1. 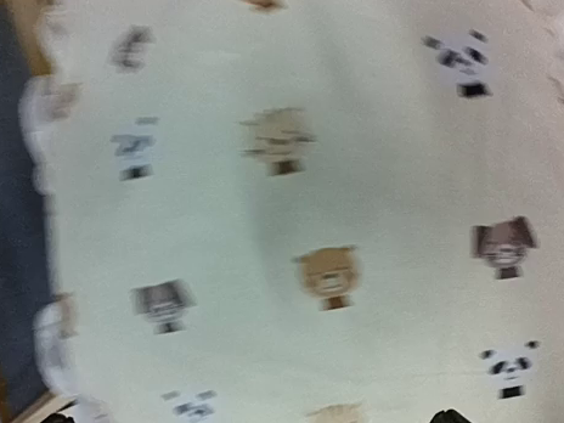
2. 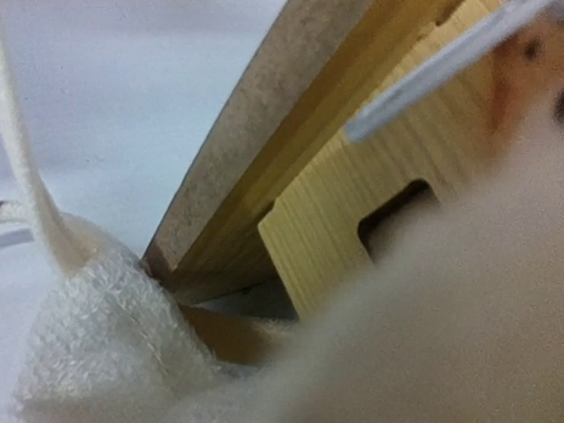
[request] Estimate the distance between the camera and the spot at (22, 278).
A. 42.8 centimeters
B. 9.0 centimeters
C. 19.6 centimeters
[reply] B
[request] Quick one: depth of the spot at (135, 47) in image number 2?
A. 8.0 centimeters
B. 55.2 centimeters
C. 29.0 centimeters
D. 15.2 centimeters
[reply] D
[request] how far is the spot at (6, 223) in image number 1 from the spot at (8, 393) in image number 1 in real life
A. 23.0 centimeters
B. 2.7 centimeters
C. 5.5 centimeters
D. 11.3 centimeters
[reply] A
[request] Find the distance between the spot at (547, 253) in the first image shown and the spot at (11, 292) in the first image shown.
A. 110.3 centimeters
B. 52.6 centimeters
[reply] B
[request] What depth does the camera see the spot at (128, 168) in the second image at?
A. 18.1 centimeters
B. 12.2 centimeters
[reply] B
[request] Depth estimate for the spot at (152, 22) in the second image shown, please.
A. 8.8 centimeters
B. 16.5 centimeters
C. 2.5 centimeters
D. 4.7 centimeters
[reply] B
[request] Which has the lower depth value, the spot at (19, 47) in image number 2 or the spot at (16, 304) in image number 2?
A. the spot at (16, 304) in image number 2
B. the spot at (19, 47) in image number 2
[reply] A
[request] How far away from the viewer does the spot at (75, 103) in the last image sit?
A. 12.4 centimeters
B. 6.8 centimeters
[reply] A
